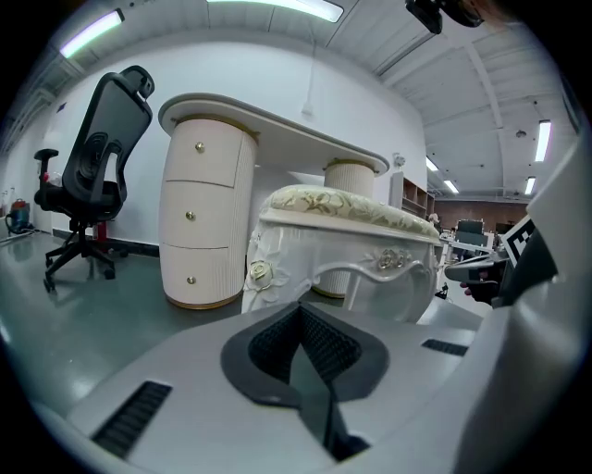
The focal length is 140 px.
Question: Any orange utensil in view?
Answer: No

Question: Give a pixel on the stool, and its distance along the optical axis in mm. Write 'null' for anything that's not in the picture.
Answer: (351, 241), 161 mm

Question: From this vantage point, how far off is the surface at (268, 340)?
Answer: 71 mm

